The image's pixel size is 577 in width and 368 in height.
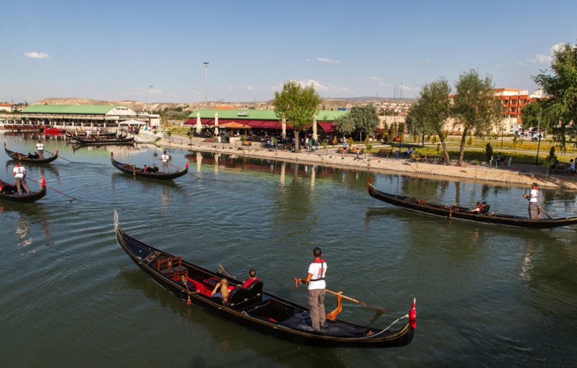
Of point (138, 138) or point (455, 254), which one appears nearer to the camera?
point (455, 254)

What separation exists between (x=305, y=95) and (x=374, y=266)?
36931 mm

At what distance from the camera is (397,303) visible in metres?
13.1

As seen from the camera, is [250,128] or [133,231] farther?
[250,128]

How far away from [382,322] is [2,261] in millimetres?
14783

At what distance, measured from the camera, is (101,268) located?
15.2 metres

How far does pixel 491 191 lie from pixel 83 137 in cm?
6148

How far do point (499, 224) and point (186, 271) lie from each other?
16898 millimetres

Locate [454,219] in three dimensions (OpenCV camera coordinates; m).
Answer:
(9.58, 2.03, 22.62)

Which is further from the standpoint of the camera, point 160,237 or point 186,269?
point 160,237

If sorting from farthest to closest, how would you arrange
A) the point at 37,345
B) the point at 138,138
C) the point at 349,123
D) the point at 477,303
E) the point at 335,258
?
1. the point at 138,138
2. the point at 349,123
3. the point at 335,258
4. the point at 477,303
5. the point at 37,345

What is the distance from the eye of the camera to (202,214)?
2286 centimetres

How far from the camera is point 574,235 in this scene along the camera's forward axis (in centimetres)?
2098

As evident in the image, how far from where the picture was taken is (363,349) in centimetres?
1077

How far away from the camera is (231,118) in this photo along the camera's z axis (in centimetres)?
7012

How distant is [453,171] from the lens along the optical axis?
3788 centimetres

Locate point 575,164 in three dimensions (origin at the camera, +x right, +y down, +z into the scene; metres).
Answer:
(26.31, -1.82, 36.00)

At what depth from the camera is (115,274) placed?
14734 mm

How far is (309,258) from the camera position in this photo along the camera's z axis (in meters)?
16.7

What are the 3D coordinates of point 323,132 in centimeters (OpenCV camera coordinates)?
(558, -829, 6288)

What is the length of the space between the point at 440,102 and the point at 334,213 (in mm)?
22185

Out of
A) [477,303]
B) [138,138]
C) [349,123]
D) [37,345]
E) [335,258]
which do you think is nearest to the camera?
[37,345]

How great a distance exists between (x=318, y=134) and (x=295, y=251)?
154 feet
